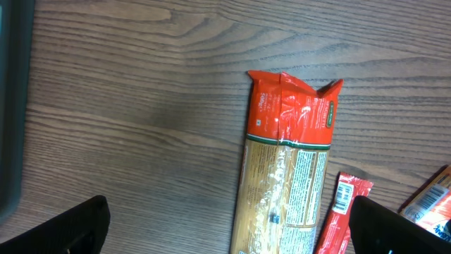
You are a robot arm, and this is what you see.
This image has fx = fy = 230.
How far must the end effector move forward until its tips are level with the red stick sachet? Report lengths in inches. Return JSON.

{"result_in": 4.7}

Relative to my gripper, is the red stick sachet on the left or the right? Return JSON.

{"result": "right"}

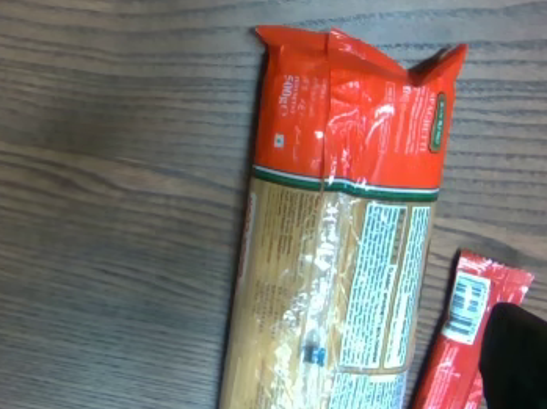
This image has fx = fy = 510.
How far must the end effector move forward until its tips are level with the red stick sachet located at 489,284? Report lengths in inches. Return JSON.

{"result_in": 4.7}

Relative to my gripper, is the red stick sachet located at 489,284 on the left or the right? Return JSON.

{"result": "right"}

